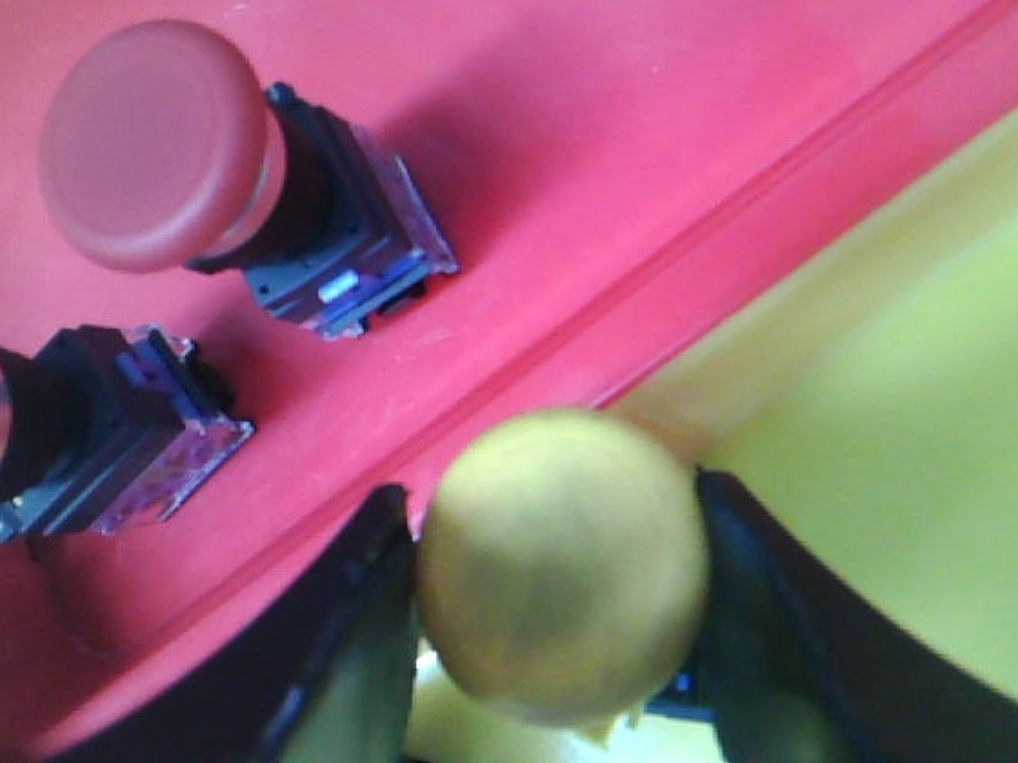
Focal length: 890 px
Checking: how far is the yellow button seen at <560, 564> from the yellow tray seen at <953, 398> in inches? Roughly is fine. 4 inches
Is the yellow button seen at <560, 564> small enough across to fit a 2 inches opening? True or false? true
